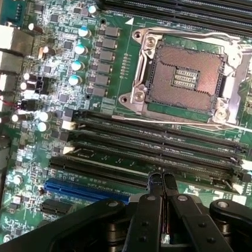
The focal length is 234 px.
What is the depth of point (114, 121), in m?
0.20
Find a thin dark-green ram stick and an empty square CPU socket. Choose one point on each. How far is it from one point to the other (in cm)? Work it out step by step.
Thin dark-green ram stick: at (116, 164), depth ≈ 18.8 cm
Empty square CPU socket: at (183, 81), depth ≈ 19.7 cm
Offset across the image ≈ 8.8 cm
Depth offset = 19.7 - 18.8 = 0.9 cm
Straight-line distance = √(offset across the image² + depth offset²) = √(8.8² + 0.9²) = 8.8 cm
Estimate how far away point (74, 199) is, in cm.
21.1
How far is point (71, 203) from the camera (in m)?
0.21
